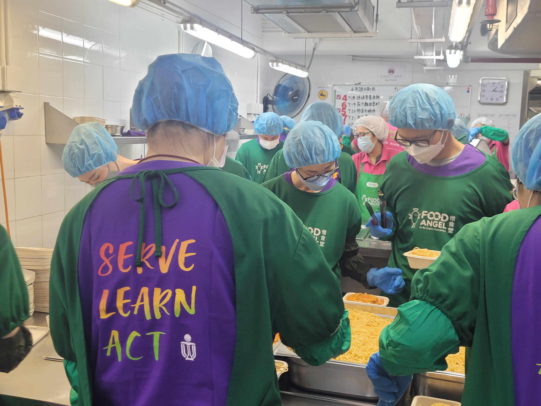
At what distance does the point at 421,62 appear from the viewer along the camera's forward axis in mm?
9195

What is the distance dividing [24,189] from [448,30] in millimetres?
6294

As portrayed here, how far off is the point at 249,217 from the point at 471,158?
67.8 inches

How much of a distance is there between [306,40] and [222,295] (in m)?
8.44

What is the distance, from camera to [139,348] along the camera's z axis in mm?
1135

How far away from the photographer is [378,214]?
105 inches

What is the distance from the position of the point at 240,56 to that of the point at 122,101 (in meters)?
3.75

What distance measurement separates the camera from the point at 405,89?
2.54 metres

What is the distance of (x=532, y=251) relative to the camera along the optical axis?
3.68ft

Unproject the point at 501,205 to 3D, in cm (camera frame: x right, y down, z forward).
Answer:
(118, 1, 239)

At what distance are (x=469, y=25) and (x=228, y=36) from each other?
102 inches

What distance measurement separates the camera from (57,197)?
3.90 meters

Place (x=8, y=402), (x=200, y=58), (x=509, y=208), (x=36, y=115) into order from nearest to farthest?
(x=200, y=58) → (x=8, y=402) → (x=509, y=208) → (x=36, y=115)

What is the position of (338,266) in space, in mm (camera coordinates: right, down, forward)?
(382, 357, 2645)

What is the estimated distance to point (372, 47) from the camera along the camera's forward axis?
28.3 ft

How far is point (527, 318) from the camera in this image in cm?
114

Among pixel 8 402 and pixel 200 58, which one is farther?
pixel 8 402

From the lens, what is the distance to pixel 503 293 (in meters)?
1.17

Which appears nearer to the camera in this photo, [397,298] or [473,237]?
[473,237]

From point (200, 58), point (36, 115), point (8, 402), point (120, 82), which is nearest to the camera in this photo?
point (200, 58)

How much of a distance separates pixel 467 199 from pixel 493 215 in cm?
22

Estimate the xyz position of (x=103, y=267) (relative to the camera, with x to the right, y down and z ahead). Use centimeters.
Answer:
(-41, 16, 116)

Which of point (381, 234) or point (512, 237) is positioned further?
point (381, 234)
